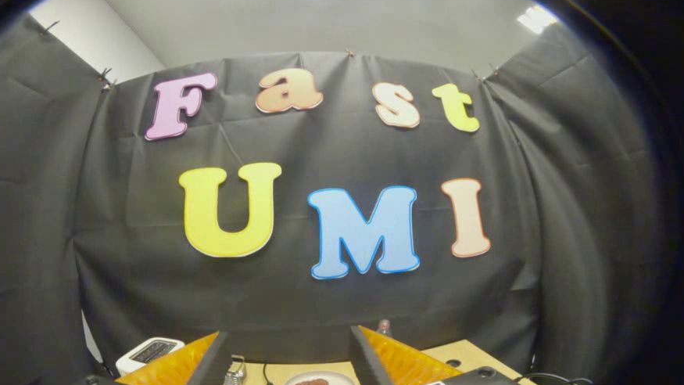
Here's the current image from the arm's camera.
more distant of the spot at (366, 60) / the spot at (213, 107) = The spot at (366, 60)
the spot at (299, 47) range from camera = 2057 mm
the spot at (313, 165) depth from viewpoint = 808 mm
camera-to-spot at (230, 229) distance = 732 mm
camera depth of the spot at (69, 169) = 553 mm
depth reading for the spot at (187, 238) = 688 mm
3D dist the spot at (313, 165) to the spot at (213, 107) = 472 mm
